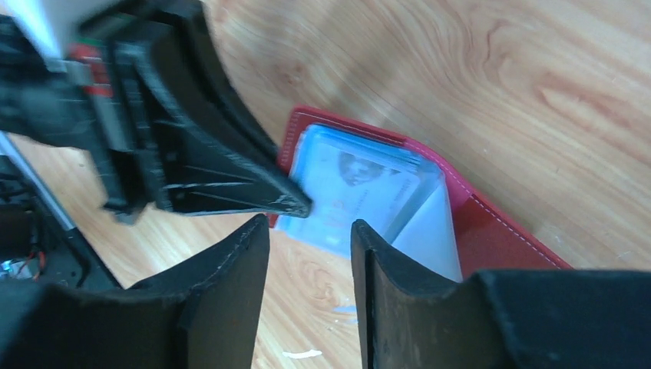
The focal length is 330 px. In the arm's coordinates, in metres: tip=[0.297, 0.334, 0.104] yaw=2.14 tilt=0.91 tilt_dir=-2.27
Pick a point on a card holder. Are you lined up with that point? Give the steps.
Card holder: at (496, 244)
Going straight down, the gripper lands at: (339, 212)
Offset right in the image ≈ 0.080 m
Offset up in the image ≈ -0.012 m
Image right, in the arm's axes = (cos(yaw), sin(yaw)) = (cos(2.14), sin(2.14)) = (-0.539, 0.842)
Image up, in the arm's axes = (-sin(yaw), cos(yaw)) = (-0.842, -0.539)
Move = offset right · image right + offset up · image up = 0.080 · (-0.539, 0.842) + (-0.012) · (-0.842, -0.539) = (-0.033, 0.074) m
Target = tip + move = (0.297, 0.334) + (-0.033, 0.074) = (0.264, 0.408) m
Distance to move = √((-0.033)² + 0.074²) = 0.081 m
Lined up (within 0.02 m)? 0.081 ≥ 0.02, so no
